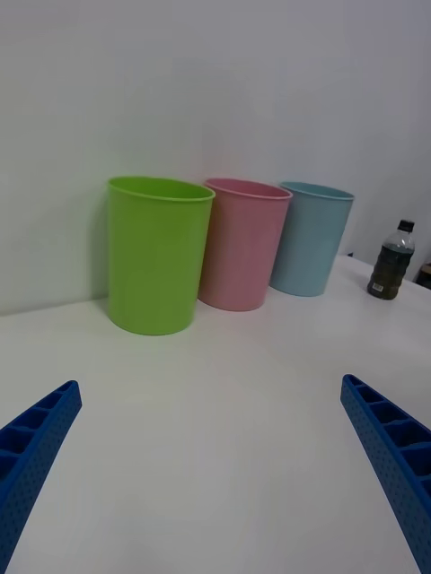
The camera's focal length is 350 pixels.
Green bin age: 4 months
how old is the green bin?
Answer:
4 months
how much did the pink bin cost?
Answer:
Can't tell its price from a photo.
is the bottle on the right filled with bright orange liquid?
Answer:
No, the liquid in it is dark, almost black.
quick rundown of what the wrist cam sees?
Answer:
Three colored bins, green, pink and light blue, stand in a row on a white surface against a pale wall. A bottle of dark liquid is off to the right, with another dark item cut off at the frame edge. Two blue gripper fingers show at the lower left and right.
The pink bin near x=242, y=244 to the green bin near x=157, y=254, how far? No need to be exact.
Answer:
16 cm
